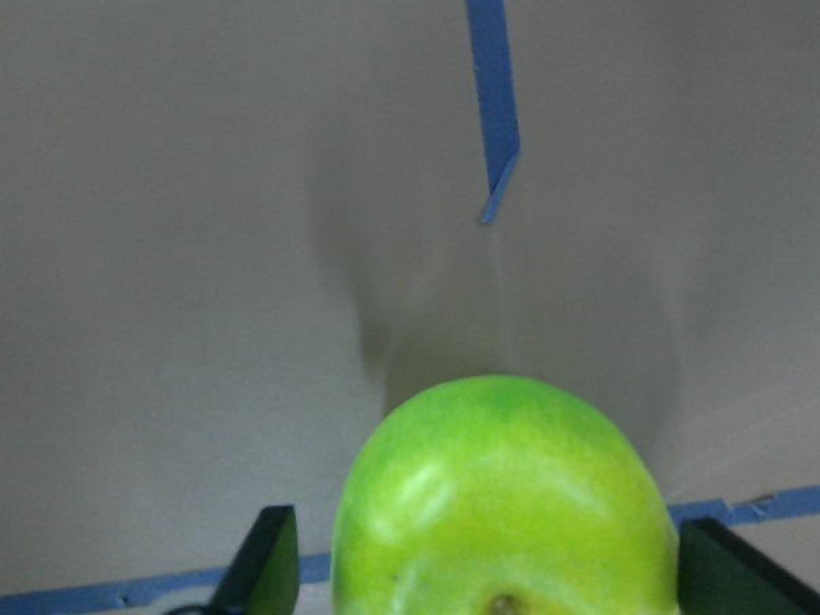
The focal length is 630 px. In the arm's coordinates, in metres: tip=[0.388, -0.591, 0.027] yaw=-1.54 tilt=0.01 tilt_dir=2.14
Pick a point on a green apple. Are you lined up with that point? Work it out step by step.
Green apple: at (496, 498)
Going straight down, the gripper lands at: (483, 516)
Gap right in the image ≈ 0.002 m
Gap up in the image ≈ 0.014 m
Image right, in the arm's axes = (cos(yaw), sin(yaw)) = (cos(-1.54), sin(-1.54)) = (0.031, -1.000)
Image up, in the arm's axes = (-sin(yaw), cos(yaw)) = (1.000, 0.031)
Move = gap right × image right + gap up × image up = 0.002 × (0.031, -1.000) + 0.014 × (1.000, 0.031) = (0.014, -0.002) m
Goal = tip + move = (0.388, -0.591) + (0.014, -0.002) = (0.402, -0.593) m
Length of the move = √(0.014² + (-0.002)²) = 0.014 m
Lined up (within 0.02 m)? 0.014 < 0.02, so yes
